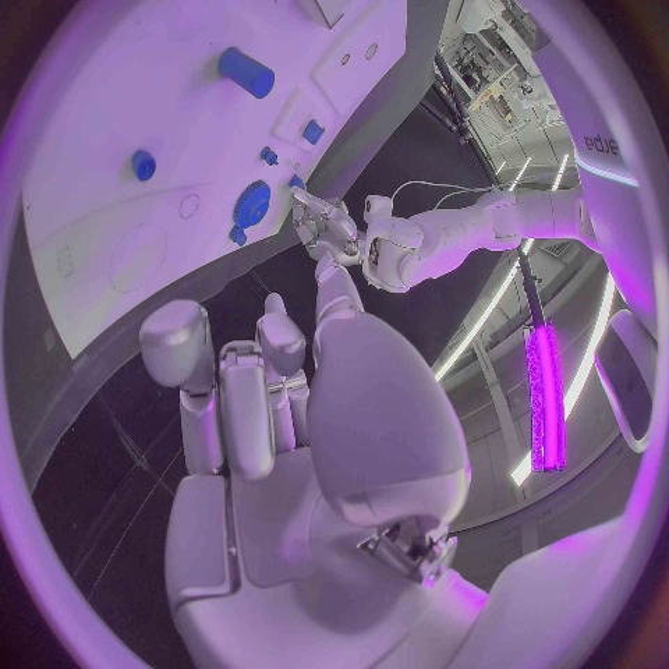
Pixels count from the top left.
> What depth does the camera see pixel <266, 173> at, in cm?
Around 20.6 cm
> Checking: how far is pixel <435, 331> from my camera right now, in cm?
Around 115.9 cm
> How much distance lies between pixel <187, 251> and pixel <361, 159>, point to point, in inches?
Around 21.6 in
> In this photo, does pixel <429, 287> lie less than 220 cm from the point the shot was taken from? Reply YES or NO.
YES
